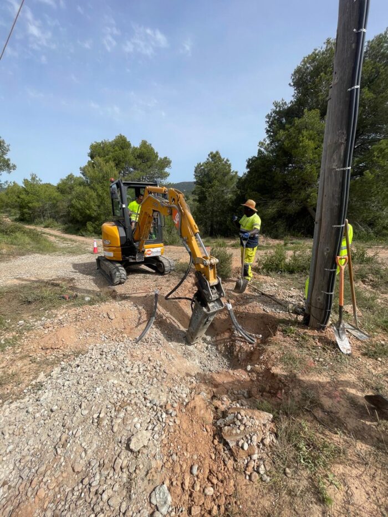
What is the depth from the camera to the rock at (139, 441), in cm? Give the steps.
Edge pixels: (128, 448), (150, 432)
Real span parallel to the image plane ≈ 23.9 cm
Span in pixels = √((150 − 128)² + (448 − 432)²) = 27 px
Focal length ≈ 230 px
Depth = focal length × real span / span in pixels = 230 × 23.9 / 27 = 203.6 cm
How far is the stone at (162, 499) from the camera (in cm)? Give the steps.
Edge pixels: (162, 484), (162, 515)
Real span parallel to the image plane ≈ 22.9 cm
Span in pixels = 515 − 484 = 31 px
Depth = focal length × real span / span in pixels = 230 × 22.9 / 31 = 169.9 cm
